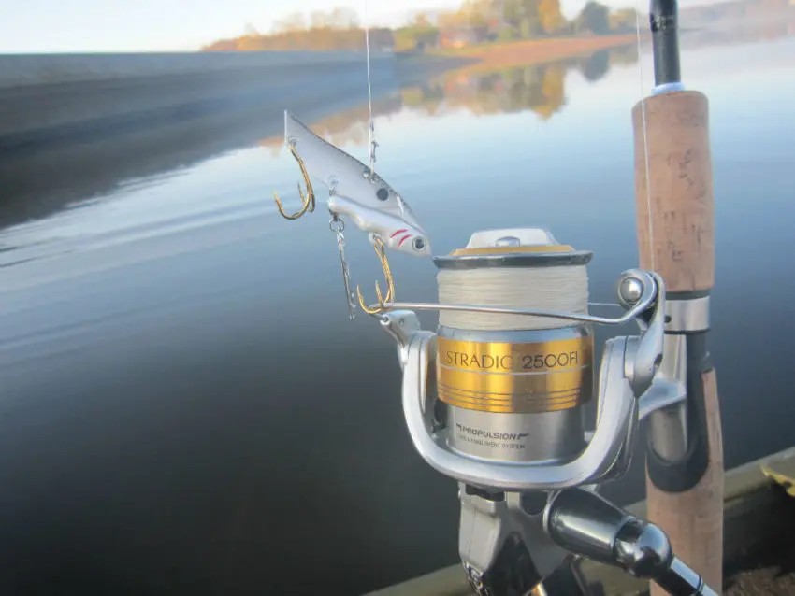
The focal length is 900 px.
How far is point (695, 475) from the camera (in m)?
0.328
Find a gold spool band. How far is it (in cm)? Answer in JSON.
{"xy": [515, 375], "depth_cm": 26.0}
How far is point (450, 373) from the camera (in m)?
0.274
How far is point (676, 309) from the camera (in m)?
0.317
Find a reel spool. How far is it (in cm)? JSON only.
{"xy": [525, 365], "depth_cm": 26.0}
